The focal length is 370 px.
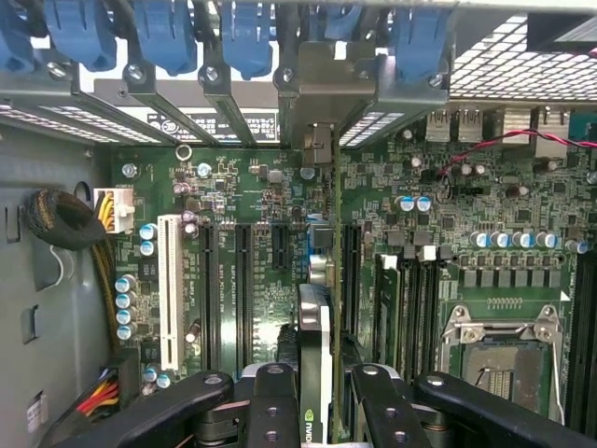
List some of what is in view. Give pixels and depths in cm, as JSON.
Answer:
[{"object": "empty processor socket", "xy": [499, 350], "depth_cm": 22.2}, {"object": "green motherboard", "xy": [252, 187], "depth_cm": 20.9}, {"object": "gpu", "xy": [315, 336], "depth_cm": 12.8}]

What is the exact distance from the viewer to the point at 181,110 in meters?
0.126

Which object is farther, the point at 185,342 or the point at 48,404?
the point at 185,342

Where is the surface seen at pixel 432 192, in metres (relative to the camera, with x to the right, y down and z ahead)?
(0.078, -0.021, 0.213)

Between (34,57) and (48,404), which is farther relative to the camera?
(48,404)

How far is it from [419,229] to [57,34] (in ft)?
0.616

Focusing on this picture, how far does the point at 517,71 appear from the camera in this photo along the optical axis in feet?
0.445

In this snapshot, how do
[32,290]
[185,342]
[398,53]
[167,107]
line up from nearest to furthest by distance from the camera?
[398,53] → [167,107] → [32,290] → [185,342]

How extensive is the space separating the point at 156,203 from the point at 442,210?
0.165 m

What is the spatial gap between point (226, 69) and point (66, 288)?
0.469 ft

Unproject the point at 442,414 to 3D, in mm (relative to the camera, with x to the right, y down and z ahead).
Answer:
(37, 47, 93)

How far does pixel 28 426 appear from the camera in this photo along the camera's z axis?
152 mm

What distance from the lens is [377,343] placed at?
8.60 inches

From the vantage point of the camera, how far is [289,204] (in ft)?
0.692

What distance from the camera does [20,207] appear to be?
0.145m

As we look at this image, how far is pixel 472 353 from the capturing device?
221mm

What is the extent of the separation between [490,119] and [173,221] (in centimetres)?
17.8

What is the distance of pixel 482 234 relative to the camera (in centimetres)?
20.8
